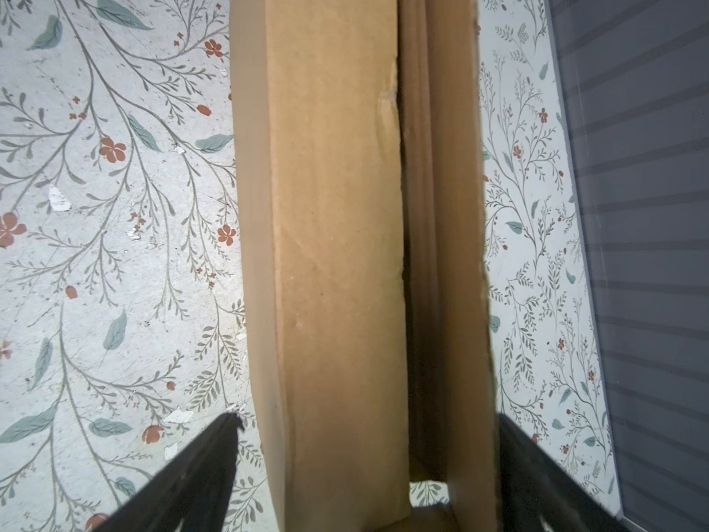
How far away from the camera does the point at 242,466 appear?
0.25 meters

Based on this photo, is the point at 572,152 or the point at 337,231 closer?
the point at 337,231

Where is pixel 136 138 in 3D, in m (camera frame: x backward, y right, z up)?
(-0.215, -0.154, 0.085)

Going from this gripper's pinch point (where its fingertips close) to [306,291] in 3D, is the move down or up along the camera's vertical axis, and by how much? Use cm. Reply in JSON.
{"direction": "up", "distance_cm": 4.1}

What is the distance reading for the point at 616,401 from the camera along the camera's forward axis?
0.49 metres

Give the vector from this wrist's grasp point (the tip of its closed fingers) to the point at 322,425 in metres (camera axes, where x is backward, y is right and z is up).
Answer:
(-0.001, -0.012, 0.001)

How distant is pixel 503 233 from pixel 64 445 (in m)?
0.44

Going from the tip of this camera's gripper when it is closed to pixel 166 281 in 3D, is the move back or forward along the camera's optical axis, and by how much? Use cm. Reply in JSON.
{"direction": "forward", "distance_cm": 12.9}

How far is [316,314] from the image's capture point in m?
0.09

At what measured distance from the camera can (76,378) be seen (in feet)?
0.67

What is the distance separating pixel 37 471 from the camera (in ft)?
0.65

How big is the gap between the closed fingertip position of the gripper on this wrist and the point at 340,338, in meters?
0.03

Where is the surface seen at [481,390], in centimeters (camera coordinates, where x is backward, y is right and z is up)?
(-8.3, 3.5, -3.2)

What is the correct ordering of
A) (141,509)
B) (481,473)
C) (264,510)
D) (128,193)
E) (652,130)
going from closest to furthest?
(141,509), (481,473), (128,193), (264,510), (652,130)

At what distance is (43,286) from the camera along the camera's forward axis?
197 millimetres

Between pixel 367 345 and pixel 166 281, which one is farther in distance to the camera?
pixel 166 281

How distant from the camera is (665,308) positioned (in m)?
0.40

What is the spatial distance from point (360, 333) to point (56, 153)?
0.23 metres

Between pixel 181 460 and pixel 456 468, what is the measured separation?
83 mm

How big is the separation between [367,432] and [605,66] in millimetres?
546

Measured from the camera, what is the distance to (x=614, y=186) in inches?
16.52

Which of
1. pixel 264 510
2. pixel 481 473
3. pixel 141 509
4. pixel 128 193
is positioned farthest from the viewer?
pixel 264 510

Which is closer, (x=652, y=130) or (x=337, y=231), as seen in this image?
(x=337, y=231)

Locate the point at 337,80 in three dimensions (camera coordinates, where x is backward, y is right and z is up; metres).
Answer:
(-0.095, -0.005, 0.056)

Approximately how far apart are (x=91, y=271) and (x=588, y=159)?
0.60m

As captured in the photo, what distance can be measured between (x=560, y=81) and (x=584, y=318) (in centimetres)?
34.3

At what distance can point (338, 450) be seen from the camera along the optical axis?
98mm
